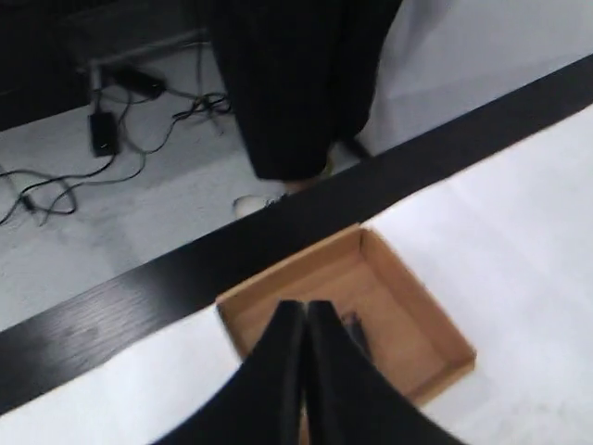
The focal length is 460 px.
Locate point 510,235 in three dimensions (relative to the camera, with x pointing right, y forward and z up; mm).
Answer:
(206, 444, -32)

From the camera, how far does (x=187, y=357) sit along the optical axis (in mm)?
402

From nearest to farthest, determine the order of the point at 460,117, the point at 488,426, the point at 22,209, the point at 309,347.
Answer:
1. the point at 309,347
2. the point at 488,426
3. the point at 460,117
4. the point at 22,209

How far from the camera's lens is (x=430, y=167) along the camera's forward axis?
0.484m

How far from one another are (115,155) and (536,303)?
1.253 metres

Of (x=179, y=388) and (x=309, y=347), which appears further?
(x=179, y=388)

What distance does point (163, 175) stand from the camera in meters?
1.338

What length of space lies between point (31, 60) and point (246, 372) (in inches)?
65.66

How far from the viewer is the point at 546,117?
0.507 metres

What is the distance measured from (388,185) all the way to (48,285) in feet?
3.425

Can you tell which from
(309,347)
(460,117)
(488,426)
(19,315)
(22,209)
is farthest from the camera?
(22,209)

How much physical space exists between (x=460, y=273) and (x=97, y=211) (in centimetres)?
111.4

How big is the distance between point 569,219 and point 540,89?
16.4 cm

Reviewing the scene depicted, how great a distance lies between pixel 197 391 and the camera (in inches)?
15.30

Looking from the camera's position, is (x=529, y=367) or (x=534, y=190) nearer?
(x=529, y=367)

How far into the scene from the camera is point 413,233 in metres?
0.449

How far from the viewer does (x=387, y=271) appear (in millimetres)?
423

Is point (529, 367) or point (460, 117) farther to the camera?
point (460, 117)

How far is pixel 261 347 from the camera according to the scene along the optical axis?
90 millimetres

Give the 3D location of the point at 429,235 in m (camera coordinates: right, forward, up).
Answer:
(0.129, 0.448, -0.032)

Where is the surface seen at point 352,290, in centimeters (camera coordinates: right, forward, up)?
(5.1, 42.3, -8.1)

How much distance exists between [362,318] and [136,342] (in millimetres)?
202

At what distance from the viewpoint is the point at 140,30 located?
1.624m
